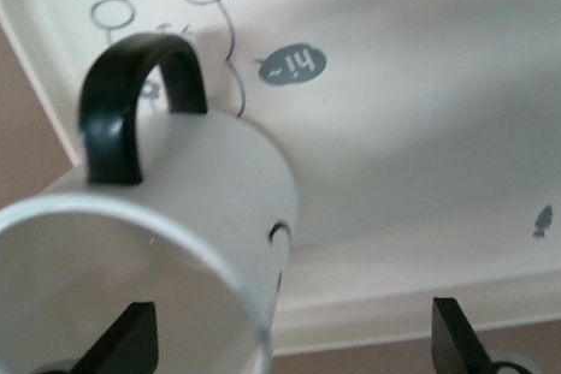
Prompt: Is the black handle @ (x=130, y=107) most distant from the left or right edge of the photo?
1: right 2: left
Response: 1

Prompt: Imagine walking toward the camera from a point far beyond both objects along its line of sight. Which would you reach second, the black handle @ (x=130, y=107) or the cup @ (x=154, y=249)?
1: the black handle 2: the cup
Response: 1

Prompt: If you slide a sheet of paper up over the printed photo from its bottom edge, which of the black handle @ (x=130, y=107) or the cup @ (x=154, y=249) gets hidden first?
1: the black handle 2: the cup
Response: 2

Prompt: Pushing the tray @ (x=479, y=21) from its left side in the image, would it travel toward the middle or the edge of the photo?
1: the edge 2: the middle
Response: 1

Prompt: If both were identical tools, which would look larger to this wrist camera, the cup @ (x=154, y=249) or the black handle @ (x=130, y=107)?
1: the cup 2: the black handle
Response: 2

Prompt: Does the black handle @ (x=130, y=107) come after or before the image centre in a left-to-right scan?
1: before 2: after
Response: 1

